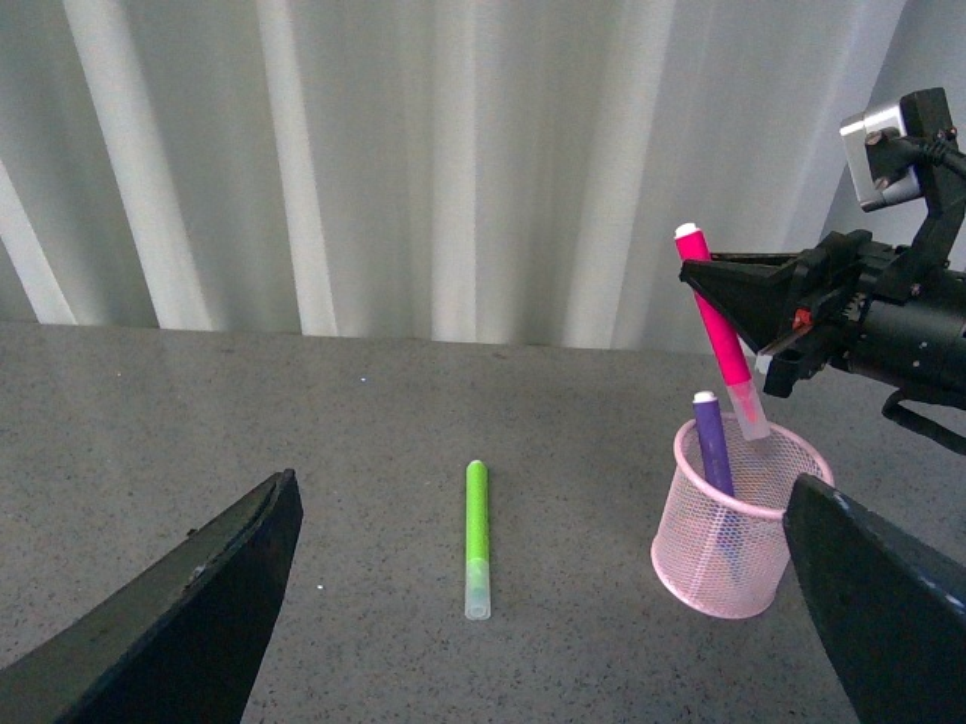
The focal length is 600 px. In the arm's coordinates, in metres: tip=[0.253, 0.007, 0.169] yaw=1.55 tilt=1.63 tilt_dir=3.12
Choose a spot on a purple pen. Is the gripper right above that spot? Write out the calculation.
Purple pen: pixel (705, 403)
Spot straight below the gripper: below the picture
Gap right in the picture ≈ 0.134 m
Gap up in the picture ≈ 0.242 m
Picture right, in the arm's axes = (cos(yaw), sin(yaw)) = (cos(1.55), sin(1.55)) = (0.021, 1.000)
Picture up, in the arm's axes = (-sin(yaw), cos(yaw)) = (-1.000, 0.021)
Move = gap right × picture right + gap up × picture up = 0.134 × (0.021, 1.000) + 0.242 × (-1.000, 0.021) = (-0.239, 0.139) m
New position = tip + move = (0.253, 0.007) + (-0.239, 0.139) = (0.014, 0.146) m
Distance to move = √((-0.239)² + 0.139²) = 0.276 m
Lined up (within 0.02 m)? 0.276 ≥ 0.02, so no
